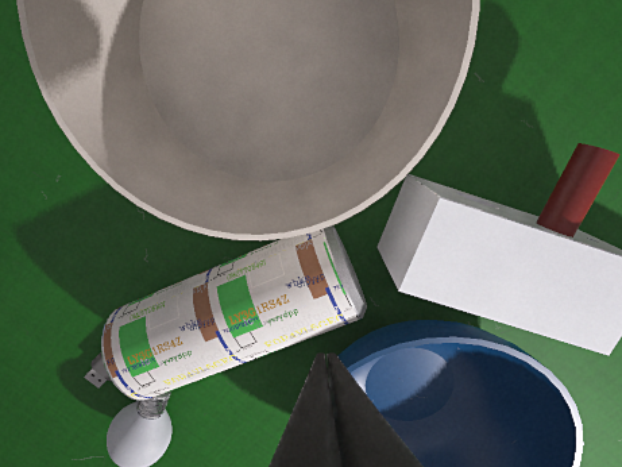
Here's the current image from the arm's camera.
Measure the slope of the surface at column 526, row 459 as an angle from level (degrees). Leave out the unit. 70
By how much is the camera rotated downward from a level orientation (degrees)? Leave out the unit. 71
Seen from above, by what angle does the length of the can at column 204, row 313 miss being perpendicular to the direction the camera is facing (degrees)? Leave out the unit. 24
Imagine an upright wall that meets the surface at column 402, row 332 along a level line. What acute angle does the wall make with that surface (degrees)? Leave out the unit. 14
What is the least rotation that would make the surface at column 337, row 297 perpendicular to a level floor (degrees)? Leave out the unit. 88
